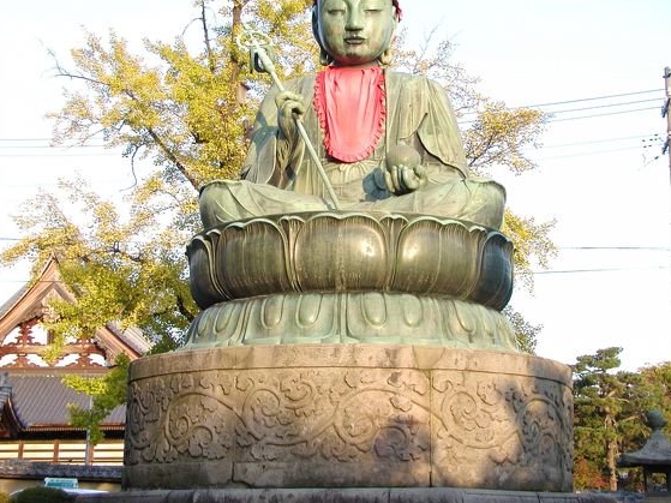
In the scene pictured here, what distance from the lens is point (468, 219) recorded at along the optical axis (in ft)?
17.8

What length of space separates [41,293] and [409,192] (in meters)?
18.8

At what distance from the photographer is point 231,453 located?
4.73 m

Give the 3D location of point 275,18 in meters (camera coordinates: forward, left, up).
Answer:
(14.19, 0.90, 3.50)

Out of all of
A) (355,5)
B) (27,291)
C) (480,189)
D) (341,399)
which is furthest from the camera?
(27,291)

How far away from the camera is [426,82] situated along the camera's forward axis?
6.91 metres

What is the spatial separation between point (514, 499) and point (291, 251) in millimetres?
1719

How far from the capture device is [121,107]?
13426mm

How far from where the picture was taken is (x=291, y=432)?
15.3 ft

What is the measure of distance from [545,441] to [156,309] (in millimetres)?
8888

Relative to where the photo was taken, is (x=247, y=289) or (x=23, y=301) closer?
(x=247, y=289)

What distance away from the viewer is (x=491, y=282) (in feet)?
17.9

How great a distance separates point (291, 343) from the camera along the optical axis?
190 inches

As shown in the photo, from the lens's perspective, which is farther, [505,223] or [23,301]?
[23,301]

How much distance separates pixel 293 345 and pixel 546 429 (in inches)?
58.1

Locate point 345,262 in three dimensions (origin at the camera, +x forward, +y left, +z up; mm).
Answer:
(5048, -51, -58)

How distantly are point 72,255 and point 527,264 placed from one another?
6.40 m

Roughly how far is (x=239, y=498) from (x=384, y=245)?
5.02 feet

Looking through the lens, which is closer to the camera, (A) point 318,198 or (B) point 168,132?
(A) point 318,198

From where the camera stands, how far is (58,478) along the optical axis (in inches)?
652

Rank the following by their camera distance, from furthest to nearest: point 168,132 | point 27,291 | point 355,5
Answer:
point 27,291
point 168,132
point 355,5

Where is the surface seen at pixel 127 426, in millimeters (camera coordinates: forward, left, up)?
(5486, 1197, -1011)

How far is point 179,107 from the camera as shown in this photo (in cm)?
1352
